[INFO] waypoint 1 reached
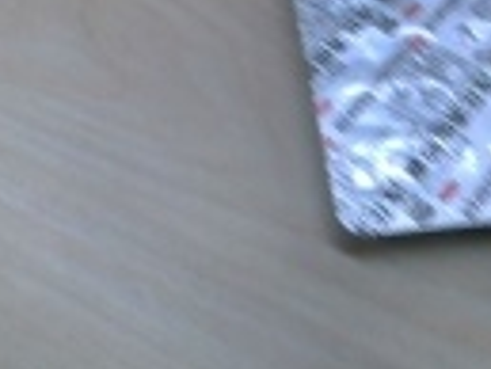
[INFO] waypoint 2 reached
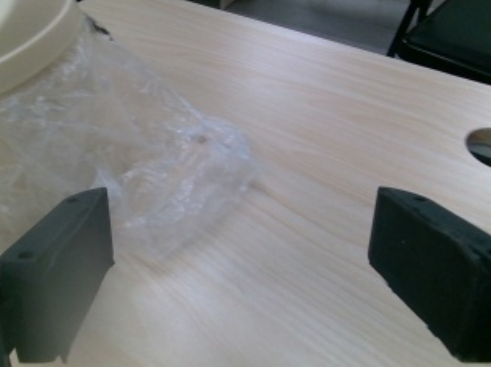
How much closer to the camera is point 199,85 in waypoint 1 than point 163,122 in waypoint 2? 11.8 cm
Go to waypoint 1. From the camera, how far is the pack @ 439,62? 16.7 cm
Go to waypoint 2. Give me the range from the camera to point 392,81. 36.1 cm
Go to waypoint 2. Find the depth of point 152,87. 27.8 cm
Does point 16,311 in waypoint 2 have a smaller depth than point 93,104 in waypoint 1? Yep
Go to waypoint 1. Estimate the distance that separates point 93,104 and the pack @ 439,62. 7.1 cm
